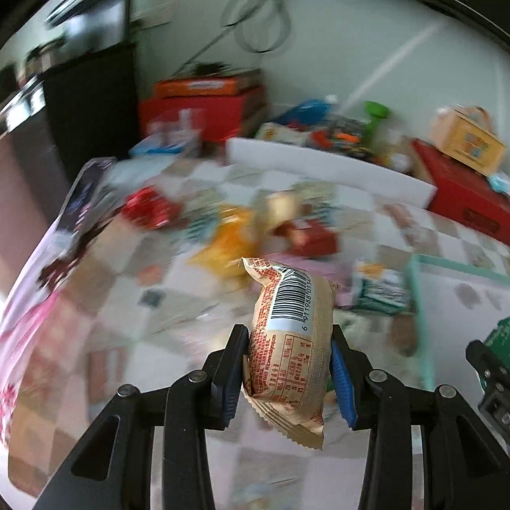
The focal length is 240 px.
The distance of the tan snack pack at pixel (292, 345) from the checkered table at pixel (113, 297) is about 23 cm.
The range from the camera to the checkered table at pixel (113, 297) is 22 cm.
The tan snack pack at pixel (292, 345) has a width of 4 cm.
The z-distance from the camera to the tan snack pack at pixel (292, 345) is 9 cm.
